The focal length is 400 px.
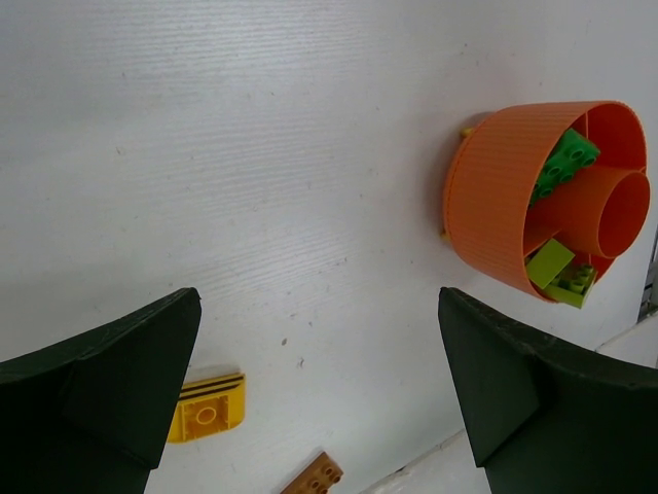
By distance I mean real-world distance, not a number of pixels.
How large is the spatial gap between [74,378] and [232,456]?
0.908ft

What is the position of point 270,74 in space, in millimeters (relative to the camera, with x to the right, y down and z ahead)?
(-38, -111, 249)

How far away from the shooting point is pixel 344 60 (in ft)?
0.884

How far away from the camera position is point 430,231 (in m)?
0.352

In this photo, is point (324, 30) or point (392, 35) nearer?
point (324, 30)

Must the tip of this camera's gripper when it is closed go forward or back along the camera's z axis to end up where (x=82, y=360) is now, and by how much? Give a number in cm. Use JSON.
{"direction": "back", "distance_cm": 6.7}

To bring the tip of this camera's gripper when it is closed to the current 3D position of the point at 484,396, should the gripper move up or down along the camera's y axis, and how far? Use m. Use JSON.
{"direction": "down", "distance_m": 0.022}

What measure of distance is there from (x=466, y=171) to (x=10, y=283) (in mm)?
298

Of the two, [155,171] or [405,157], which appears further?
[405,157]

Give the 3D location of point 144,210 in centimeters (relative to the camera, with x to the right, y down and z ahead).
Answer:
(-11.1, -2.5, 23.6)

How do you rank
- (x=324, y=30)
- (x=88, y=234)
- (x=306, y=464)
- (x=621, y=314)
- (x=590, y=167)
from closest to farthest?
(x=88, y=234), (x=324, y=30), (x=590, y=167), (x=306, y=464), (x=621, y=314)

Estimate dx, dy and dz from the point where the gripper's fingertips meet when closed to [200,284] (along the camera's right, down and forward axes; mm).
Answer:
(-81, 5, 116)

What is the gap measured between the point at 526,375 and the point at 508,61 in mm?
338

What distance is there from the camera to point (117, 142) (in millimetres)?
220

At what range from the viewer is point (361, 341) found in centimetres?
34.9

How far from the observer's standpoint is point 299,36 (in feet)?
0.822

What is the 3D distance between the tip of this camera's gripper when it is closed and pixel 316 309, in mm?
170

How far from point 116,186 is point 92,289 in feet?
0.206

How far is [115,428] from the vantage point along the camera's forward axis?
0.094 m

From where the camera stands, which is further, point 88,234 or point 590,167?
point 590,167

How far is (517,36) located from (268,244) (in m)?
0.274

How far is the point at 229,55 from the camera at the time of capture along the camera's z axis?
0.769ft

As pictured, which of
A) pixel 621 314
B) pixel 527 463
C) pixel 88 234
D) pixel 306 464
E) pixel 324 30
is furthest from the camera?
pixel 621 314

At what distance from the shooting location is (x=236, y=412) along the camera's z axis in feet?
0.937

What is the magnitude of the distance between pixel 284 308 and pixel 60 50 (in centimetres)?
20.2

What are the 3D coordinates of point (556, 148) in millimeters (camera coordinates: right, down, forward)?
(144, -67, 256)

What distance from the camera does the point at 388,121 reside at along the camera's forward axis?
30.0 centimetres
